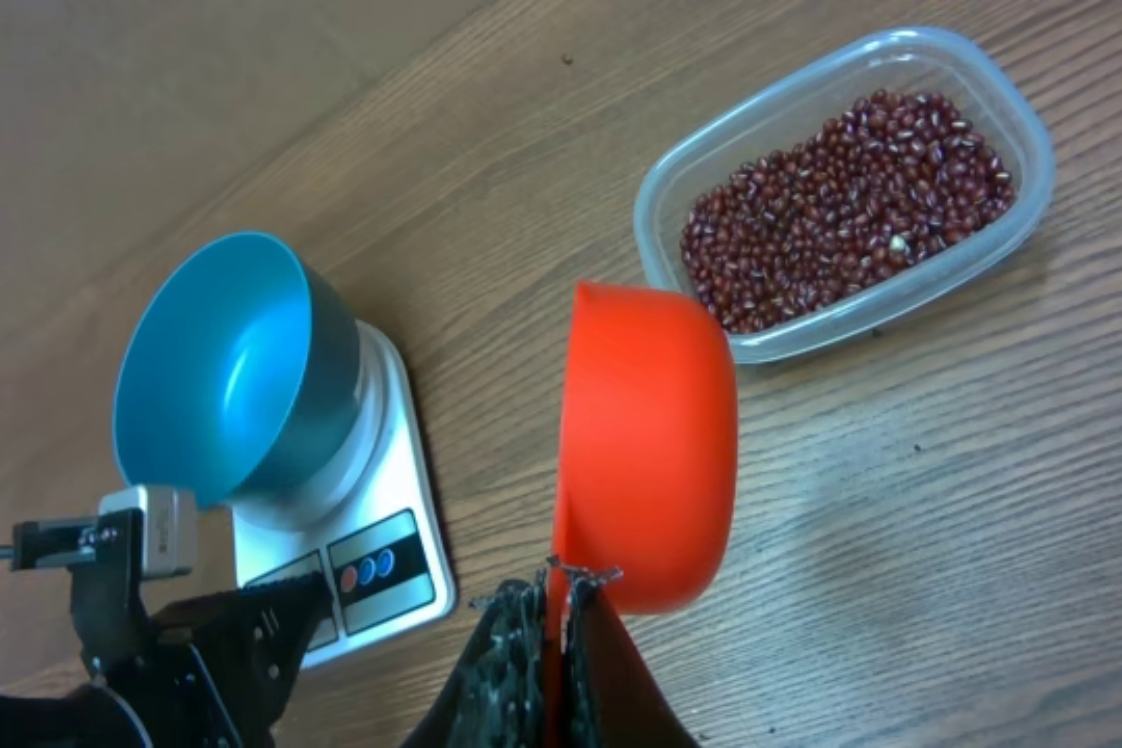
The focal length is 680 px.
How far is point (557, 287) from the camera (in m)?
0.42
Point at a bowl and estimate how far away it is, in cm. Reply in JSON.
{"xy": [233, 408], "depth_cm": 45.2}
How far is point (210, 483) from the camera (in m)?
0.42
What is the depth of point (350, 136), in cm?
55.5
